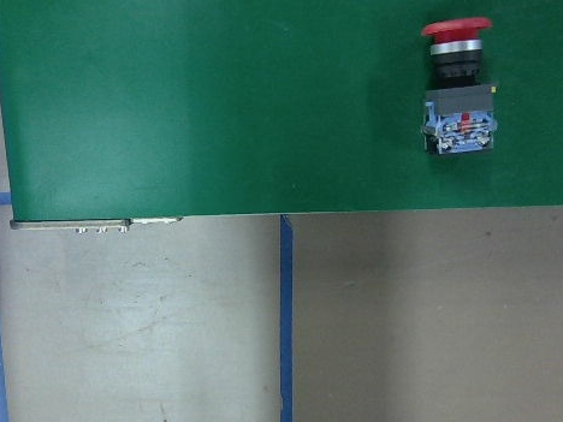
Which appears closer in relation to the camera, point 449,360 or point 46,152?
point 46,152

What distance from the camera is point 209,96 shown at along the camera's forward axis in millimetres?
361

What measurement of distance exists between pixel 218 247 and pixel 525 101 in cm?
24.1

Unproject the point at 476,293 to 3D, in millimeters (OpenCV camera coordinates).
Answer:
(159, 68, 459)

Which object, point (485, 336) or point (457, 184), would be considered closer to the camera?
point (457, 184)

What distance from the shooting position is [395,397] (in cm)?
46.8

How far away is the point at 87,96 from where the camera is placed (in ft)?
1.168

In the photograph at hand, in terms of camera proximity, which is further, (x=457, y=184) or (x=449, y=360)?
(x=449, y=360)

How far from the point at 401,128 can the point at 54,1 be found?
23.2 centimetres

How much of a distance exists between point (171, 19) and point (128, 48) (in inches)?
1.29

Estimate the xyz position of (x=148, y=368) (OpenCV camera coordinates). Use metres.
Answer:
(-0.111, 0.131, 0.455)

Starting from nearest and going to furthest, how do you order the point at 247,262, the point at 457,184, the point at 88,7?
1. the point at 88,7
2. the point at 457,184
3. the point at 247,262

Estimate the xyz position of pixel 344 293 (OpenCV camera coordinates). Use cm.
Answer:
(5.1, 6.8, 45.4)

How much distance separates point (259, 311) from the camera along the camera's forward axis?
1.486 ft

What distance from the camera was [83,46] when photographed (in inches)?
13.84

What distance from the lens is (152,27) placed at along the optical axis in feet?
1.157

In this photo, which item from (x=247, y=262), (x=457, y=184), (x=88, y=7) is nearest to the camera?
(x=88, y=7)

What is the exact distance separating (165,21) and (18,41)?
3.66 inches

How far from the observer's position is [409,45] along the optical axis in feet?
1.192

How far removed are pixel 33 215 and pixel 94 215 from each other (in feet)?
0.134

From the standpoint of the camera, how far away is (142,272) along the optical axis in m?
0.444

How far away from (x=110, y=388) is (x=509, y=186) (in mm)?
346

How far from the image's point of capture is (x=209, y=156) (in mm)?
365
